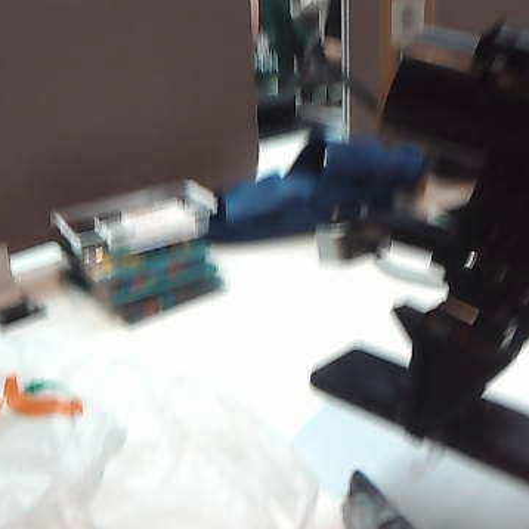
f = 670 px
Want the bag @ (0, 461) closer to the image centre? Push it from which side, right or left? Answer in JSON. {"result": "left"}
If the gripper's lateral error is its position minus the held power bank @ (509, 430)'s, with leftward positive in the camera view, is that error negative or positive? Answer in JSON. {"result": "positive"}
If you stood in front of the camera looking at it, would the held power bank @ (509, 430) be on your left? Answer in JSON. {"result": "yes"}
